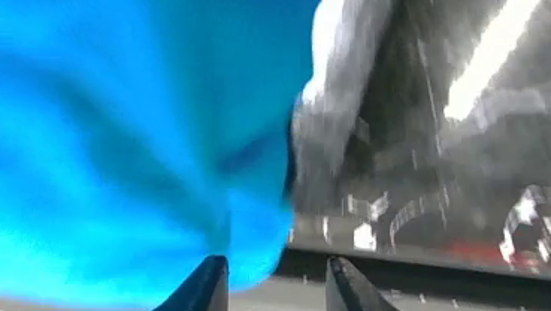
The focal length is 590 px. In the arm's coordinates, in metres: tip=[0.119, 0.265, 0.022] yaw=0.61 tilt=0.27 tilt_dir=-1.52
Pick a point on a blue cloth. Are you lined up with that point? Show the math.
Blue cloth: at (55, 23)
Where the gripper would land: (278, 249)
Error right in the picture: about -0.028 m
Error up in the picture: about 0.082 m
Picture right, in the arm's axes = (cos(yaw), sin(yaw)) = (cos(0.61), sin(0.61)) = (0.820, 0.573)
Picture up, in the arm's axes = (-sin(yaw), cos(yaw)) = (-0.573, 0.820)
Move = error right * picture right + error up * picture up = -0.028 * (0.820, 0.573) + 0.082 * (-0.573, 0.820) = (-0.070, 0.051) m
New position = tip + move = (0.119, 0.265) + (-0.070, 0.051) = (0.049, 0.316) m
Length of the move = sqrt((-0.070)^2 + 0.051^2) = 0.087 m
Lined up (within 0.02 m)? 0.087 >= 0.02, so no
